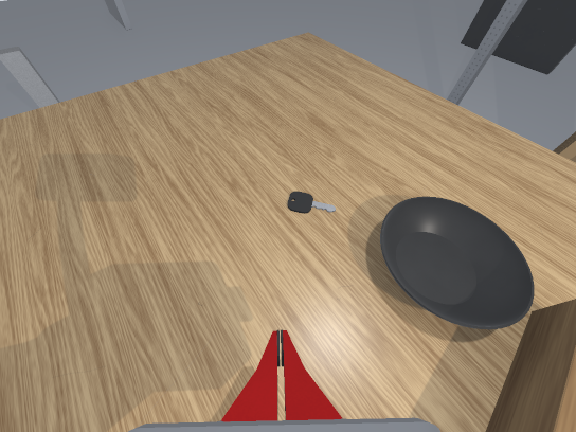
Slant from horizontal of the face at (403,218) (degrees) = 48
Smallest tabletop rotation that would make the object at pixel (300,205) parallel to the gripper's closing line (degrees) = 16
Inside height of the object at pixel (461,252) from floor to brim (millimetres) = 27
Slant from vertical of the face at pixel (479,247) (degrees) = 46
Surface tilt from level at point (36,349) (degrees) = 0
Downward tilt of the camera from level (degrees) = 56
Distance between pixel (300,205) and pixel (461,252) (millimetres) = 156
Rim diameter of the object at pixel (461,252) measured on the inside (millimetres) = 111
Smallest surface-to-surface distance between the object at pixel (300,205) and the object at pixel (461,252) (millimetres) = 50
